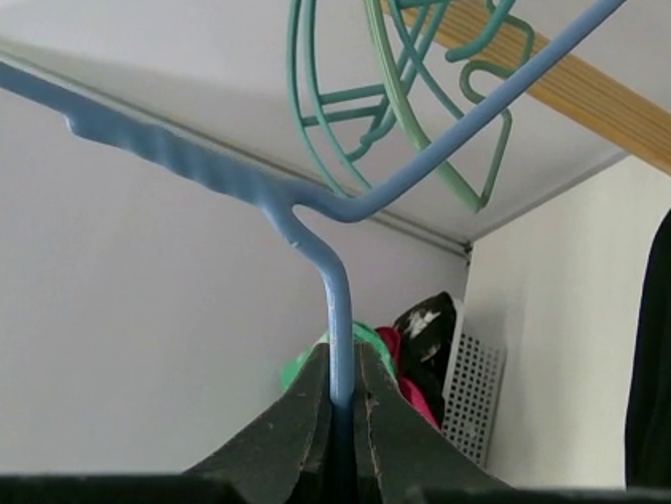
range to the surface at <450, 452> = 0.082 m.
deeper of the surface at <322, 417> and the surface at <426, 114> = The surface at <426, 114>.
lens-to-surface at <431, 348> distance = 0.821 m.
